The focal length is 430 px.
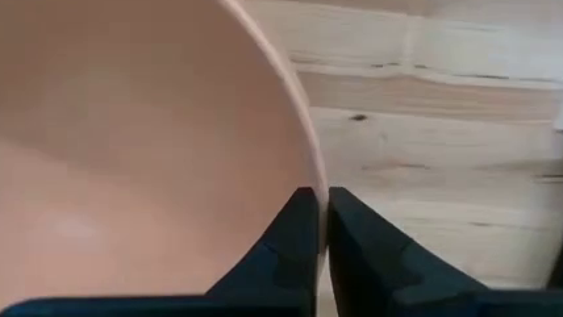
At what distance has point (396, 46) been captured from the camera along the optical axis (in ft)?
0.618

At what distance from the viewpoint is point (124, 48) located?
0.419ft

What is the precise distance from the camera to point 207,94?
0.128 metres

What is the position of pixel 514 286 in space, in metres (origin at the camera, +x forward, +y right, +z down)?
(0.245, 0.133, 0.073)

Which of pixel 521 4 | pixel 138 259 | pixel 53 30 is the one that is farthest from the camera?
pixel 521 4

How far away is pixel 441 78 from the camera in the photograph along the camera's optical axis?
0.195 m

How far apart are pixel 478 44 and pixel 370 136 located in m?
0.064

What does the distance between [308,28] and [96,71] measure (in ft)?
0.297

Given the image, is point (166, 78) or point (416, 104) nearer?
point (166, 78)

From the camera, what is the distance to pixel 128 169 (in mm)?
148

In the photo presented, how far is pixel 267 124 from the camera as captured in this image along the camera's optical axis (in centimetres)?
12.3

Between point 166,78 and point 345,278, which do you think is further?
point 166,78

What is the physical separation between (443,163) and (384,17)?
0.259 feet

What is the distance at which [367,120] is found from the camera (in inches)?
7.93

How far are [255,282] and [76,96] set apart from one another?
10.7 centimetres

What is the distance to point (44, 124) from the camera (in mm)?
143

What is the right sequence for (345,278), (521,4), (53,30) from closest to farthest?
1. (345,278)
2. (53,30)
3. (521,4)

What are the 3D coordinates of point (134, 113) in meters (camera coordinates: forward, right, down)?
(0.140, -0.048, -0.015)

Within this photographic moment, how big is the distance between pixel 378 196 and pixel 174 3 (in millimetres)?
145

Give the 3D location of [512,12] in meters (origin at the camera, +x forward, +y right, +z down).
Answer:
(0.185, 0.103, -0.065)

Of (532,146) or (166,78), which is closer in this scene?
(166,78)

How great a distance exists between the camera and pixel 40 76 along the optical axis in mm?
135
